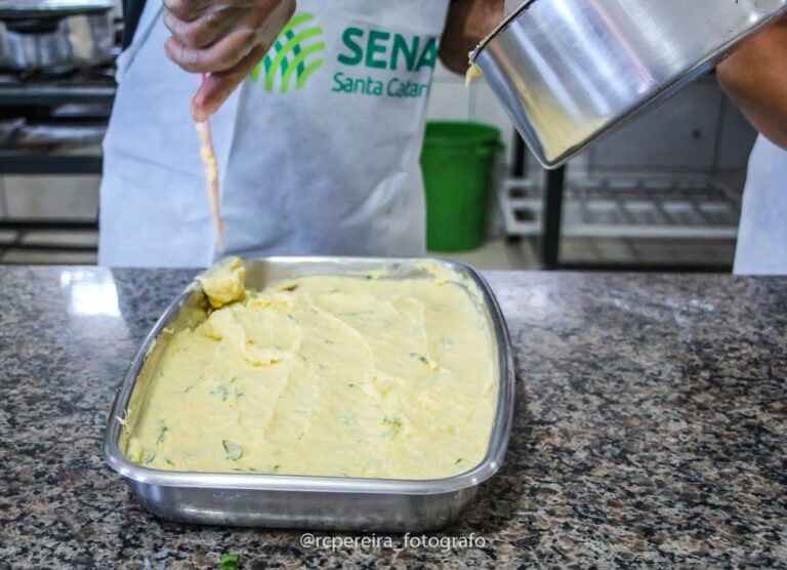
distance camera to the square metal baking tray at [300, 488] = 82 cm
